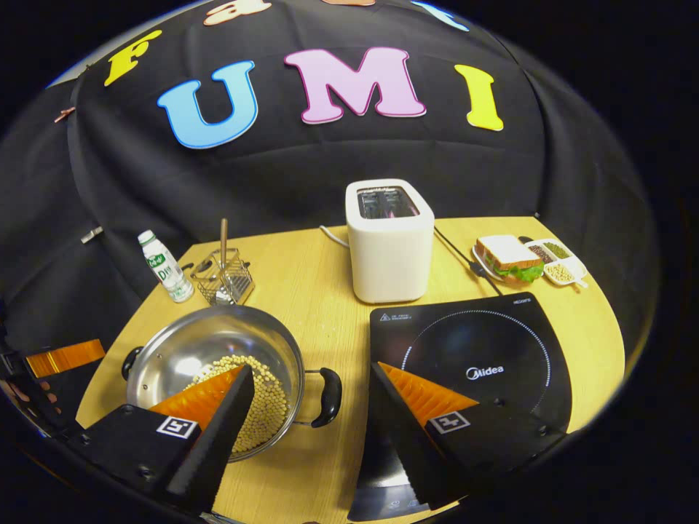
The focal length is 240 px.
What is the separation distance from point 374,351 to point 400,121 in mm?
701

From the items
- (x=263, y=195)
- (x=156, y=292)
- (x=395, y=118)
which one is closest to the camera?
(x=156, y=292)

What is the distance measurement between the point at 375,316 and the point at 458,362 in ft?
0.454

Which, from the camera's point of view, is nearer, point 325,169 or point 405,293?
point 405,293

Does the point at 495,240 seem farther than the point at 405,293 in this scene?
Yes

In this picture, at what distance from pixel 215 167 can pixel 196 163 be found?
70 millimetres

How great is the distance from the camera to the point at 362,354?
322mm

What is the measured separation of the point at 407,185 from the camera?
0.434m

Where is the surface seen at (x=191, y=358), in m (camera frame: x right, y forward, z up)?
(-0.241, 0.275, -0.174)

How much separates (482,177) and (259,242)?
32.31 inches

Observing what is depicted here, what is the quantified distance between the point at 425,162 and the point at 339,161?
28.1cm

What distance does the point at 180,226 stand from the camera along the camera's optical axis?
26.05 inches

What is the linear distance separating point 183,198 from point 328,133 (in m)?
0.525

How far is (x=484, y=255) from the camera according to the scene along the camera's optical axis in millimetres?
445

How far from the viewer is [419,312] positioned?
0.316 meters

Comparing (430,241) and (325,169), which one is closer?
(430,241)

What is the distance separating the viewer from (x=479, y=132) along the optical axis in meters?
0.602

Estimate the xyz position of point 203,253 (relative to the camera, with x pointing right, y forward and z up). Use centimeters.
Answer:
(-45.4, 63.4, 3.3)

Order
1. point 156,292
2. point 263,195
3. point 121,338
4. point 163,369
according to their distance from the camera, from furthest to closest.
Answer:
point 263,195, point 156,292, point 121,338, point 163,369

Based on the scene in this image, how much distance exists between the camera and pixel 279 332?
0.265 m

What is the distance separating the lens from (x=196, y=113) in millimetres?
445

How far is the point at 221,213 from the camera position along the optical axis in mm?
688

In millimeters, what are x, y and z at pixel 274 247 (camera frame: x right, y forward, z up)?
(-201, 615, 45)
